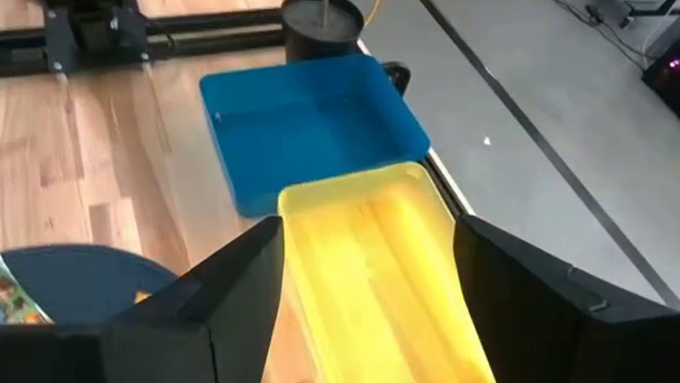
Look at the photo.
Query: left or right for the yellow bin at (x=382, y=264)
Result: Right.
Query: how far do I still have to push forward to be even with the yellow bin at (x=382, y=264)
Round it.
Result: 32cm.
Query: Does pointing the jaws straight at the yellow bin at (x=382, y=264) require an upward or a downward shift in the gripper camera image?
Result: Down.
